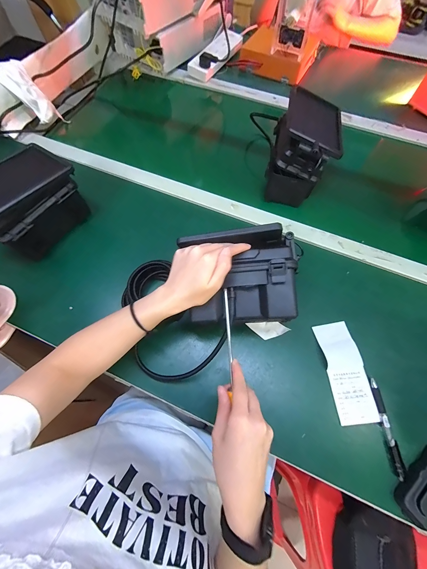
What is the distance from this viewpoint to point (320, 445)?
0.383 meters

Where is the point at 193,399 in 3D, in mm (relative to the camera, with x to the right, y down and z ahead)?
(-34, 193, 408)

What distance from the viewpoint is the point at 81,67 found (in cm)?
74.8

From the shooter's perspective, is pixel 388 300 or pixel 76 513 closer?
pixel 76 513

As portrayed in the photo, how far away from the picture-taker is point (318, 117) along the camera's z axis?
1.634 ft

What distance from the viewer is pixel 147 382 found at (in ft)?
1.369

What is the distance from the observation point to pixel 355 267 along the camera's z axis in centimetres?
49.8

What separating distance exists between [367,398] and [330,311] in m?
0.152

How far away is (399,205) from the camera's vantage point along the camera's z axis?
633mm

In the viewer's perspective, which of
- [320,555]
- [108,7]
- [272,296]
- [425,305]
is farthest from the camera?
[108,7]

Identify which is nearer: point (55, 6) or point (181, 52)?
point (181, 52)

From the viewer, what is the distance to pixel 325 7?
81.9cm

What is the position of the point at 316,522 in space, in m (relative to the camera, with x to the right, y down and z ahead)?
(0.232, 0.540, 0.548)

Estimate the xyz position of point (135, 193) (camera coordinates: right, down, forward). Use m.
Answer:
(-0.177, -0.209, 0.554)

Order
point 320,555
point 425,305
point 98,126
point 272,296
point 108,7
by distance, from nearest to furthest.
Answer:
1. point 272,296
2. point 425,305
3. point 320,555
4. point 108,7
5. point 98,126

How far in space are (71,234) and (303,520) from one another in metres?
0.876

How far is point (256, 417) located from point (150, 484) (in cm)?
19.0

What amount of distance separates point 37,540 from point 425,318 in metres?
0.623

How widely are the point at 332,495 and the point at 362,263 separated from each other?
52.9cm

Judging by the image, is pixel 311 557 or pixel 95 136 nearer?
pixel 311 557

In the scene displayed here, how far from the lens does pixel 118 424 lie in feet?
1.470

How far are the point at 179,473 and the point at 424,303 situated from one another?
1.793 ft

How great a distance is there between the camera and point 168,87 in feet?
2.578
